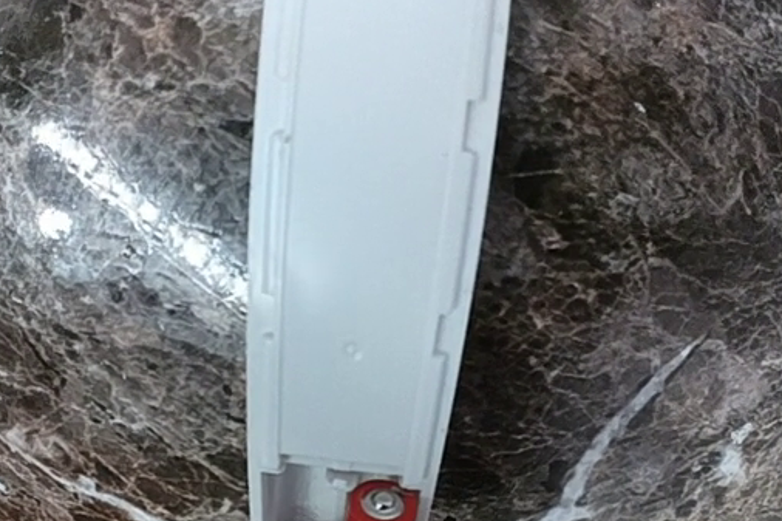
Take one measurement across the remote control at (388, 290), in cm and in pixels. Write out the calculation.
Actual size: about 2.8 cm
Edge pixels: (249, 278), (469, 298)
Size in the image = sqrt((469 - 249)^2 + (298 - 278)^2) = 221 px
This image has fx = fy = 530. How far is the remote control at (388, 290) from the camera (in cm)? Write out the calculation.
Distance from the camera = focal length * actual size / size in the image = 530 * 2.8 / 221 = 6.7 cm
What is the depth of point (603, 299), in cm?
8.9
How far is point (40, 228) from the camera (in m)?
0.088
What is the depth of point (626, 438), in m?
0.098
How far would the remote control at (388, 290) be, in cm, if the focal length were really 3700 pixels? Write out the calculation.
Distance from the camera = focal length * actual size / size in the image = 3700 * 2.8 / 221 = 46.9 cm
